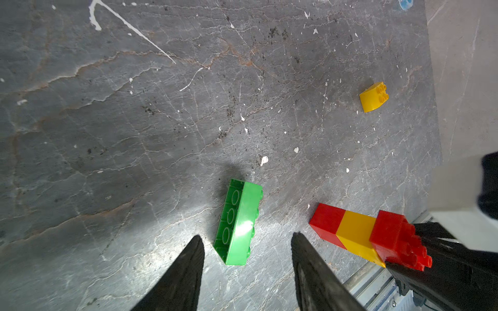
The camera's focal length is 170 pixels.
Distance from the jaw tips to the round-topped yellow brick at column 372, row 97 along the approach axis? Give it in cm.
23.3 cm
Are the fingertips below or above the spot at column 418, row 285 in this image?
above
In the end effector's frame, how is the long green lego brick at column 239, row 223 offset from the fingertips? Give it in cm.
left 0.7 cm, down 2.9 cm, forward 4.0 cm
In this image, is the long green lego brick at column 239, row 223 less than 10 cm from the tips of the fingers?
yes
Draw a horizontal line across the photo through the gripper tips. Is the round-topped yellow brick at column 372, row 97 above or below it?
above
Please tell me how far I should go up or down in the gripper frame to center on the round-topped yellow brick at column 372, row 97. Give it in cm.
up 2.8 cm
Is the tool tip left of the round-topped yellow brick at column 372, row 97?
yes
